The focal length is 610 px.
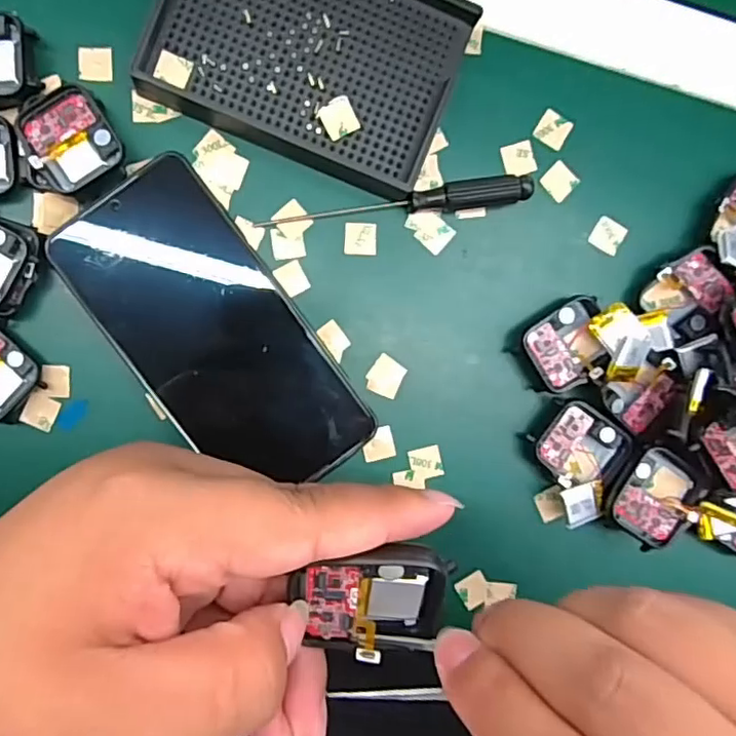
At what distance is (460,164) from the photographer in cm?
30.2

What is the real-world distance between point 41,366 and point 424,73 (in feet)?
0.740

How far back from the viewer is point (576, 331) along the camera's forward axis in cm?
31.2

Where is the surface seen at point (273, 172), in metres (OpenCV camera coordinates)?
(-0.046, -0.094, 0.286)

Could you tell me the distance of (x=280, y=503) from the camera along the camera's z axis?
14.7 centimetres

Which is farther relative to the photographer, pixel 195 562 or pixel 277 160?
pixel 277 160

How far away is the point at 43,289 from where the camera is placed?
0.268m

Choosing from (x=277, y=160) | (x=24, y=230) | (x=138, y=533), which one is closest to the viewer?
(x=138, y=533)

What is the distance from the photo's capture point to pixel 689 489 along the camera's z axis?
31.8 cm

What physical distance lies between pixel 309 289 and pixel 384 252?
0.041m

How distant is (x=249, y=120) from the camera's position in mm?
271

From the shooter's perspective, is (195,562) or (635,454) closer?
(195,562)

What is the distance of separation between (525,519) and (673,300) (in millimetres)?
132

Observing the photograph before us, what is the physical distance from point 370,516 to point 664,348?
217 millimetres

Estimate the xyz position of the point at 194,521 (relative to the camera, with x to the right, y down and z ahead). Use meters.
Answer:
(-0.040, 0.035, 0.137)

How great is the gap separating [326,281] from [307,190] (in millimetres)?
45

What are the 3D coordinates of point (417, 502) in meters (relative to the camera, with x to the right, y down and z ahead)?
(0.012, 0.036, 0.167)

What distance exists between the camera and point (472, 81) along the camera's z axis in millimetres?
301

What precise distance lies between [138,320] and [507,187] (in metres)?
0.184

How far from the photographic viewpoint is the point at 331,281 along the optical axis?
295mm

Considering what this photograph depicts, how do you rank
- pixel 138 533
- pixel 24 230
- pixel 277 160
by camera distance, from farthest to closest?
pixel 277 160
pixel 24 230
pixel 138 533

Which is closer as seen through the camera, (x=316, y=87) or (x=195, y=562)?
(x=195, y=562)

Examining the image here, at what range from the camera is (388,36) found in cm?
27.9
